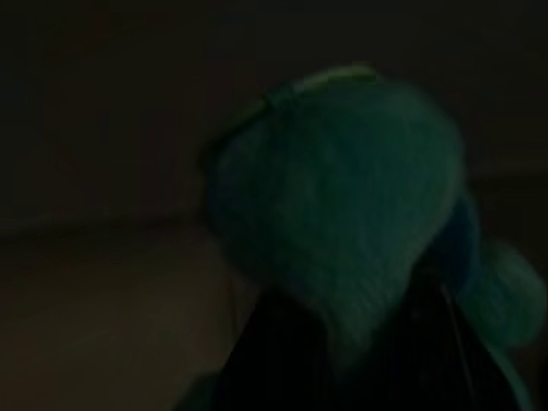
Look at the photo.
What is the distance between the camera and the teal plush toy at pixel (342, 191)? 0.081 metres
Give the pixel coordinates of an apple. no apple visible
